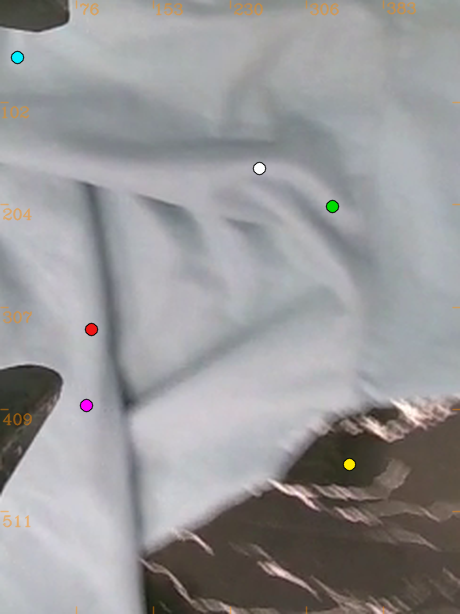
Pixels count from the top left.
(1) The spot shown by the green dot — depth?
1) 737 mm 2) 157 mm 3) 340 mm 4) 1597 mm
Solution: 3
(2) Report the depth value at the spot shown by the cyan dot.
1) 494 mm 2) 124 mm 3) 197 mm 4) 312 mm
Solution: 4
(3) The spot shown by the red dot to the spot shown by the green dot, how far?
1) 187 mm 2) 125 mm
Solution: 2
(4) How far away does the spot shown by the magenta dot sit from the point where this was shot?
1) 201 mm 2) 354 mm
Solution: 2
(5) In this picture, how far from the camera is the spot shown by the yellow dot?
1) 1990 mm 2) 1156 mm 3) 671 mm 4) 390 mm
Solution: 4
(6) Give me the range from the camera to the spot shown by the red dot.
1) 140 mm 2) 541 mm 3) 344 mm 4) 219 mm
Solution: 3
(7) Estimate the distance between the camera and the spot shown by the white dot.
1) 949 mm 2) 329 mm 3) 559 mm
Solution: 2
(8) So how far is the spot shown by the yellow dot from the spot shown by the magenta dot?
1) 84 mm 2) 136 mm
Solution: 2
